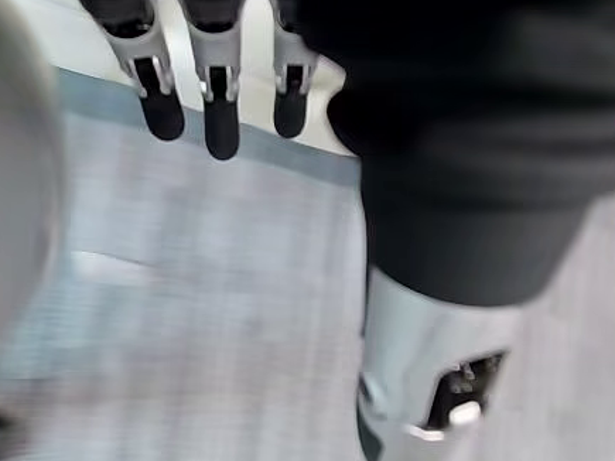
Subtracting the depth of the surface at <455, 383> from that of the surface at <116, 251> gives 46.1 cm.
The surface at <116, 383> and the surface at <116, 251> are 17.1 cm apart.
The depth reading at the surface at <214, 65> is 14.8 cm.
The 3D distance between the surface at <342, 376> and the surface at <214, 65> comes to 69.2 cm.
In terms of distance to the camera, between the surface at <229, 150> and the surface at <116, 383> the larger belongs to the surface at <116, 383>.
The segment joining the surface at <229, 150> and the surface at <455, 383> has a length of 13.2 cm.
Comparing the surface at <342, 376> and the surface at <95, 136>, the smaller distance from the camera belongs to the surface at <95, 136>.
